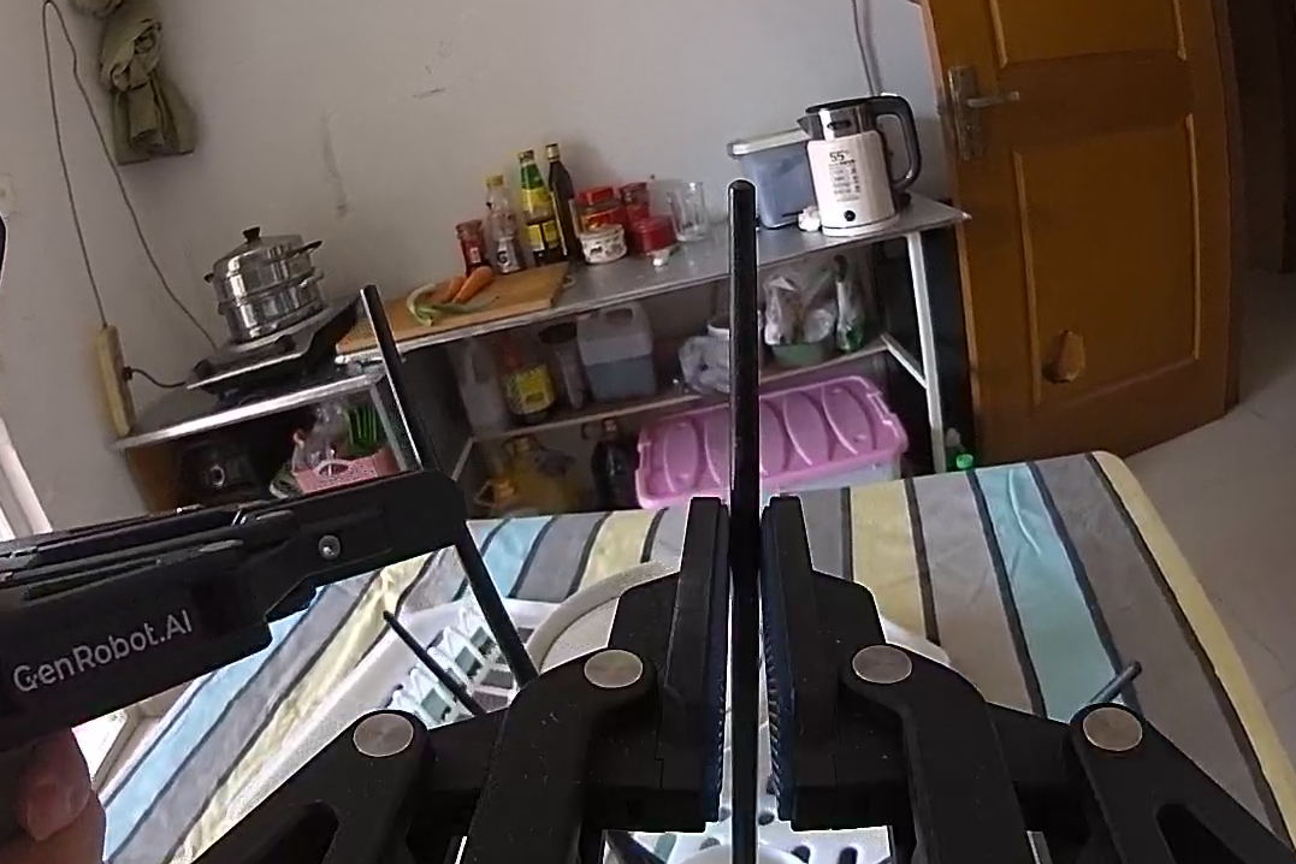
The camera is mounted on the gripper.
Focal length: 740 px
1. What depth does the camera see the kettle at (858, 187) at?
1292 mm
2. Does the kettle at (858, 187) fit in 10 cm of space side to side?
no
